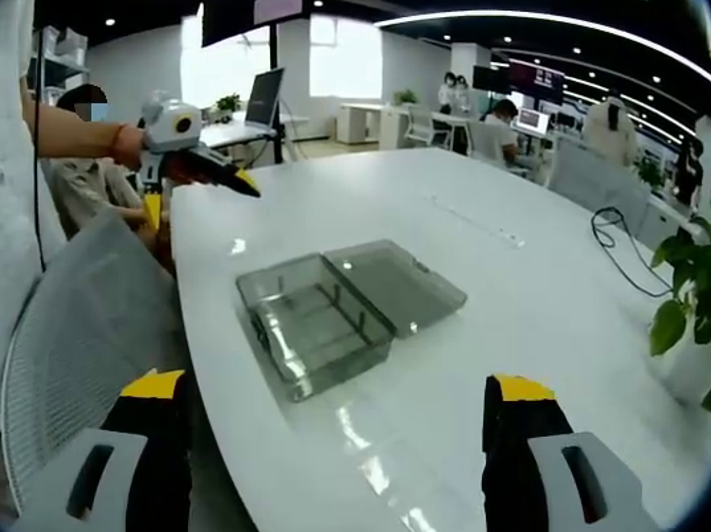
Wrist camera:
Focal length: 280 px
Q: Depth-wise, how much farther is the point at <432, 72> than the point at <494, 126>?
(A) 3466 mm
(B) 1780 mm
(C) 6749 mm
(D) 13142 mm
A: (A) 3466 mm
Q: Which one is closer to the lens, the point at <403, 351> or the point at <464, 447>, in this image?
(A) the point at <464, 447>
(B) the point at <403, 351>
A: (A) the point at <464, 447>
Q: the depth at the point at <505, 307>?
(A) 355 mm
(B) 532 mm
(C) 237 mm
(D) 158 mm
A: (A) 355 mm
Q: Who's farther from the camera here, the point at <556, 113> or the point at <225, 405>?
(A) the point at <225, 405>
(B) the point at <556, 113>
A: (B) the point at <556, 113>
